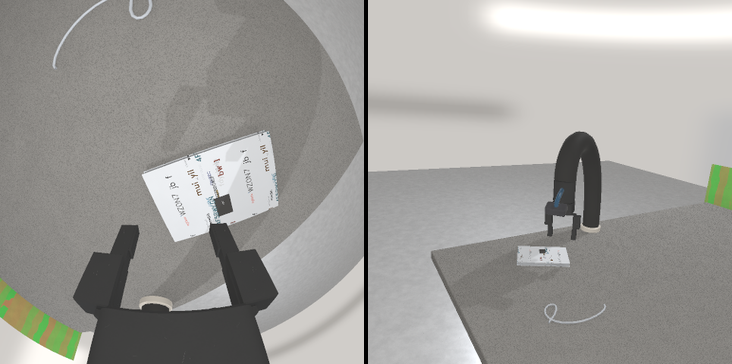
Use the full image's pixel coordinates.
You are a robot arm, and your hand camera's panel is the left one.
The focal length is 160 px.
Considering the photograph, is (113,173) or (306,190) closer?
(113,173)

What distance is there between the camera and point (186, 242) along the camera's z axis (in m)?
0.272

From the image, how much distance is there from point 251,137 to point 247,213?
4.54 inches

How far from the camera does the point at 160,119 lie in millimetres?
196

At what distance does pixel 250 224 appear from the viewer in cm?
26.3

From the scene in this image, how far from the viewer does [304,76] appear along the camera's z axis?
16.9 centimetres

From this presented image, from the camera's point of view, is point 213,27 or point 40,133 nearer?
point 213,27

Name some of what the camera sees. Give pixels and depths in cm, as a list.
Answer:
- book [215,186]: 21.9 cm

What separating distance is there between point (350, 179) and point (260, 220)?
5.388 feet

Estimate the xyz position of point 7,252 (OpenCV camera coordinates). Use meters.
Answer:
(-0.647, 0.264, 0.312)

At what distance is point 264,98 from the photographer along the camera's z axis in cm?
18.7

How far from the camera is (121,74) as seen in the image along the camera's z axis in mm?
170

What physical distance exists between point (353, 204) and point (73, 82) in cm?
232.1

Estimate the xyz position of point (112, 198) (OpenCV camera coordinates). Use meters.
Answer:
(-0.107, 0.025, 0.235)

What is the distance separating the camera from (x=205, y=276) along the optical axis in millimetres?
313

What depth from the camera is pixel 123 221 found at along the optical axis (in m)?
0.252

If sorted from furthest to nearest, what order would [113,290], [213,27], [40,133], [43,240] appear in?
[43,240]
[40,133]
[213,27]
[113,290]

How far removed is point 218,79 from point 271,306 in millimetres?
2901
